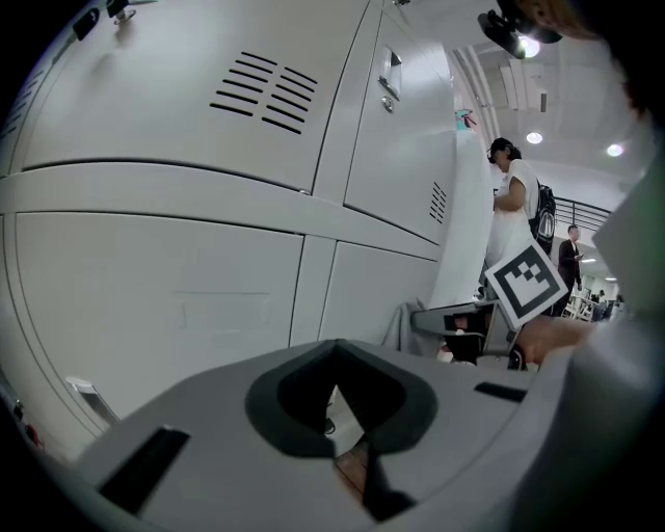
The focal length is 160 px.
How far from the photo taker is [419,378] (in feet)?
0.182

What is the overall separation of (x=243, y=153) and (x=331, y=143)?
7.0 centimetres

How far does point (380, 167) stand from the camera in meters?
0.145

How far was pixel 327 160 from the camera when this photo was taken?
11.1 centimetres

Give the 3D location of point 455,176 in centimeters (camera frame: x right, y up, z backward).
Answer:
(28.3, 21.0, -28.0)

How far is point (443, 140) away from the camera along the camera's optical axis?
0.220 meters

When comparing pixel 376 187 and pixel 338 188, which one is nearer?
pixel 338 188

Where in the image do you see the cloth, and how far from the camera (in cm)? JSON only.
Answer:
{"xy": [399, 328], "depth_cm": 23.5}

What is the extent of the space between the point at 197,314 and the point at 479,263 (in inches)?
26.10

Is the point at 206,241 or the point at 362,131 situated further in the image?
the point at 362,131

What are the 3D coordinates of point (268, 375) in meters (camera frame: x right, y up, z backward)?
(-0.030, -0.050, -0.060)

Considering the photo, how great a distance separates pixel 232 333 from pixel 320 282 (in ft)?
0.271

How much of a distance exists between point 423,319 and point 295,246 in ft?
0.648

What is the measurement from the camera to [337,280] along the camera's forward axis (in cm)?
14.7

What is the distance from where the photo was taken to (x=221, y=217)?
82 millimetres

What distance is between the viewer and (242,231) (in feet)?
0.298

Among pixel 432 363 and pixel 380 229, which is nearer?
pixel 432 363

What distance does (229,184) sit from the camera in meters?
0.079
